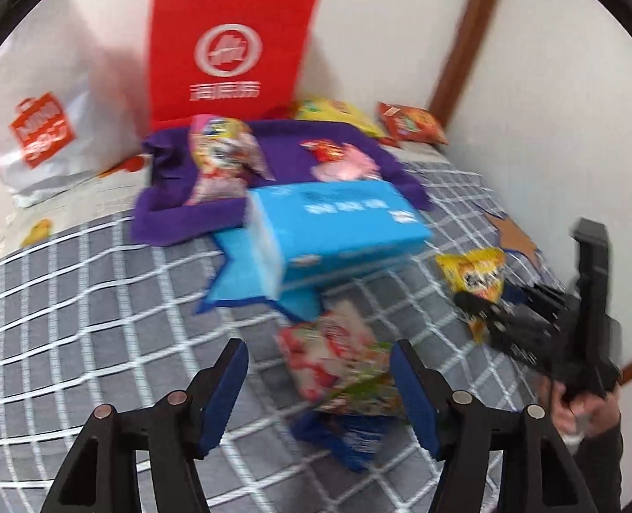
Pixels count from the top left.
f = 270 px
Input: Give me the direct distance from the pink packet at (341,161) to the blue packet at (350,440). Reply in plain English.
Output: Somewhere around 33.1cm.
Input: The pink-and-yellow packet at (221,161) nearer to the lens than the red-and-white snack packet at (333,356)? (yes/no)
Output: No
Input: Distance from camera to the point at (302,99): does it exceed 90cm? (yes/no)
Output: No
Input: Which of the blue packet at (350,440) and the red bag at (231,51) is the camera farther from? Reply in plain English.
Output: The more distant is the red bag.
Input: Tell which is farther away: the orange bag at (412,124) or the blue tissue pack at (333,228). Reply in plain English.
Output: The orange bag is further.
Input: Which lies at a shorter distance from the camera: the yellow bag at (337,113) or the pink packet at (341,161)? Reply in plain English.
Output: The pink packet, I think.
